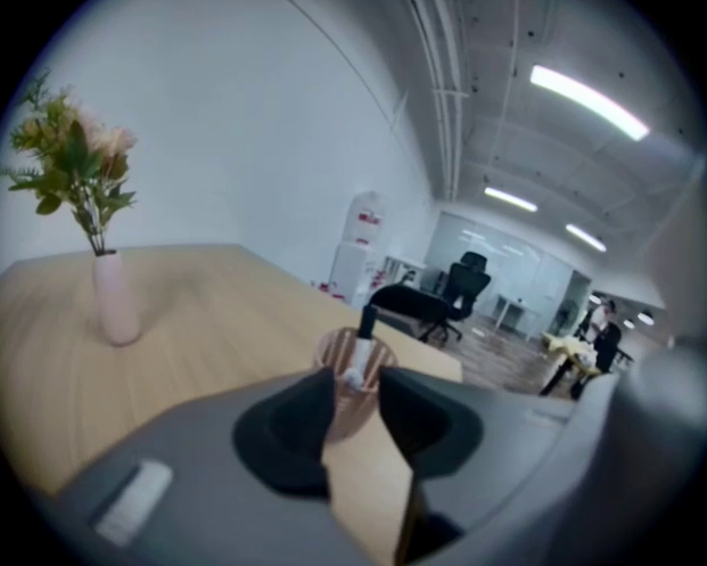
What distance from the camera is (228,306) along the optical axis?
0.30m

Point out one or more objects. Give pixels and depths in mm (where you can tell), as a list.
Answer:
- holder [352, 360]
- pen [364, 326]: 189 mm

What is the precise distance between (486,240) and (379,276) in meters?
3.58

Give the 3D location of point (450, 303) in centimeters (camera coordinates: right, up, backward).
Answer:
(122.3, -26.0, -199.6)

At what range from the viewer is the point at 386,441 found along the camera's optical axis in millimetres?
153

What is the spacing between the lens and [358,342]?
18.5 cm

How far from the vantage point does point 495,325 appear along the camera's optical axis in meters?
3.31

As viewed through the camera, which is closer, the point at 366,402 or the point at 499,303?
the point at 366,402

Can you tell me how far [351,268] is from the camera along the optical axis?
4.712 feet

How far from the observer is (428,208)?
3884 mm

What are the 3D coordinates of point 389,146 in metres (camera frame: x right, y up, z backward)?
(0.382, 1.440, -1.506)

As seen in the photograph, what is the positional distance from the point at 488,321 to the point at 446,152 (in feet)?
12.33

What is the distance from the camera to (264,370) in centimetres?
20.3

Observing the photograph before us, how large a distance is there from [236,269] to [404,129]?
7.637ft

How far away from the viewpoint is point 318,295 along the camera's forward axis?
0.49 m

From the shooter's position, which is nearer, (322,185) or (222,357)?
(222,357)

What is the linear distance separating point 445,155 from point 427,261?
2.78 m

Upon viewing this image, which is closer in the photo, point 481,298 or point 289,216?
point 289,216
